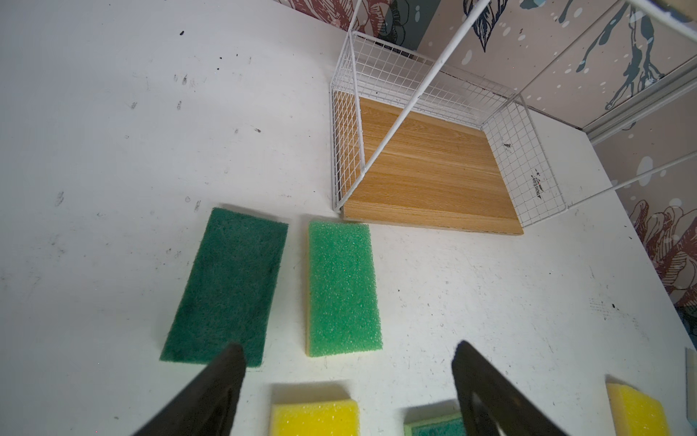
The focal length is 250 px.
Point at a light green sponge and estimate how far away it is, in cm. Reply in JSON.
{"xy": [341, 286], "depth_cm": 23.4}
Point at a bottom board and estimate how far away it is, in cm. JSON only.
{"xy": [434, 177], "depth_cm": 35.0}
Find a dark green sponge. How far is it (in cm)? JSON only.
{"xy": [230, 286], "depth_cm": 19.9}
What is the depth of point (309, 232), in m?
0.24
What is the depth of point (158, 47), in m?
0.29
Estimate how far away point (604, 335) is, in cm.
36.8
